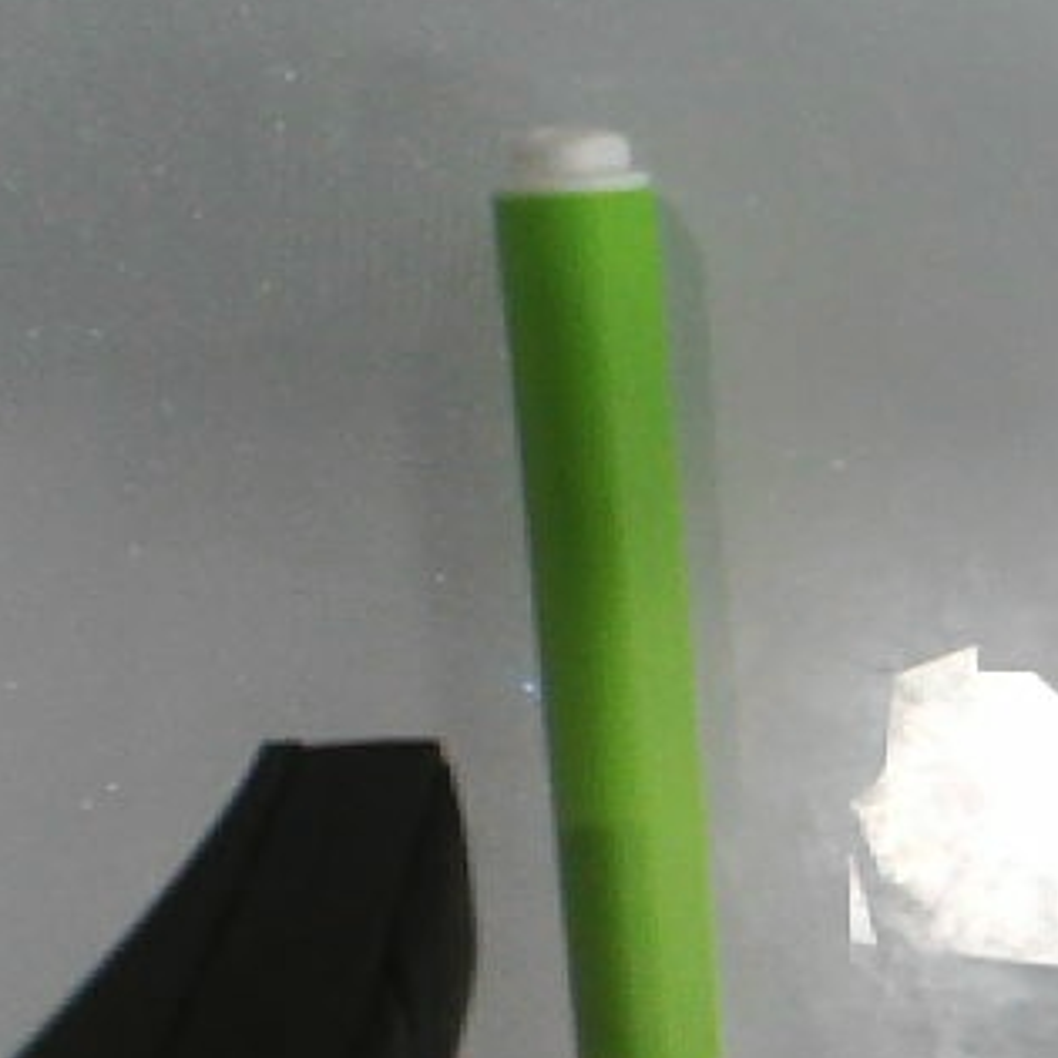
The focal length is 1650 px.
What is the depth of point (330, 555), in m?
0.17
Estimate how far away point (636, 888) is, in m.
0.17
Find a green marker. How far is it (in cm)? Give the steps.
Position in the image: (582, 209)
Opposite edges: (547, 702), (694, 689)
Apparent span = sqrt((694 - 547)^2 + (702 - 689)^2) = 148 px
Real span: about 1.5 cm
Distance = focal length * real span / apparent span = 1650 * 1.5 / 148 = 16.7 cm
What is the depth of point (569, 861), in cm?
16.9
